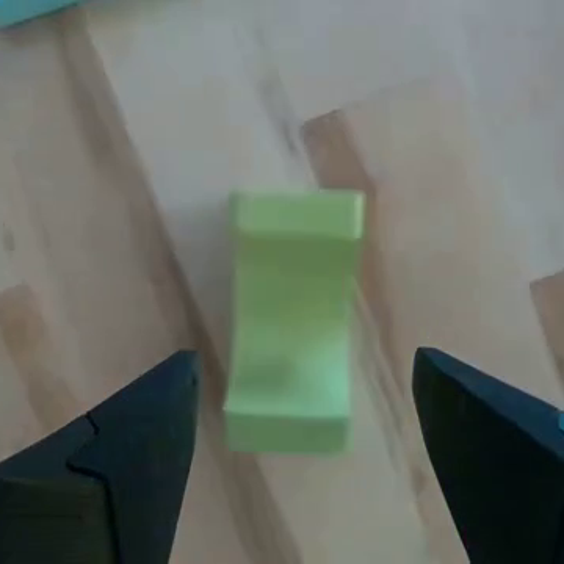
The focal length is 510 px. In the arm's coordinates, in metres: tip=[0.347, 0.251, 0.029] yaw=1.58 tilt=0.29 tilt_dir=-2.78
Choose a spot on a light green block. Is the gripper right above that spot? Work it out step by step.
Light green block: at (296, 229)
Spot straight below the gripper: (314, 354)
Error right in the image ≈ -0.005 m
Error up in the image ≈ 0.030 m
Image right, in the arm's axes = (cos(yaw), sin(yaw)) = (cos(1.58), sin(1.58)) = (-0.009, 1.000)
Image up, in the arm's axes = (-sin(yaw), cos(yaw)) = (-1.000, -0.009)
Move = error right * image right + error up * image up = -0.005 * (-0.009, 1.000) + 0.030 * (-1.000, -0.009) = (-0.030, -0.005) m
Goal = tip + move = (0.347, 0.251) + (-0.030, -0.005) = (0.317, 0.246) m
Distance to move = sqrt((-0.030)^2 + (-0.005)^2) = 0.030 m
Lined up (within 0.02 m)? 0.030 >= 0.02, so no
